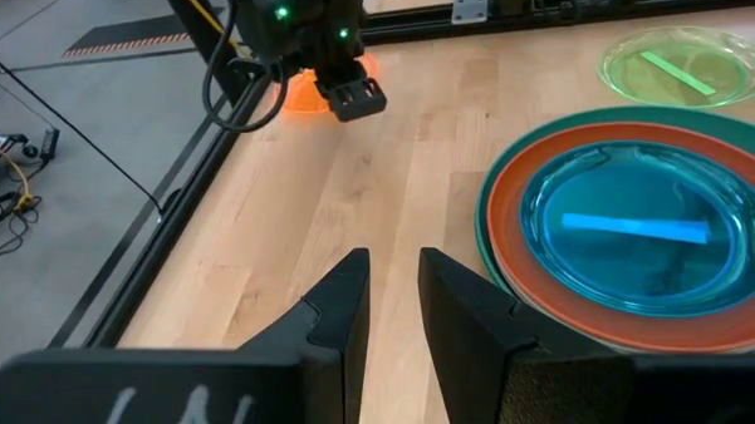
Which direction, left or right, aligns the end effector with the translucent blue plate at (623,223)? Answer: right
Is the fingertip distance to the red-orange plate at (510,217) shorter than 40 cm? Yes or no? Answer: yes
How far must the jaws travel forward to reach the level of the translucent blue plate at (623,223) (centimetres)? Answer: about 19.8 cm
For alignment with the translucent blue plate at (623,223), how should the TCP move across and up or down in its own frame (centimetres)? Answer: right: 20.0 cm, down: 6.9 cm
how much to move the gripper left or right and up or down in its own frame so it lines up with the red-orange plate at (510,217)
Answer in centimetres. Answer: right: 11.6 cm, down: 7.0 cm
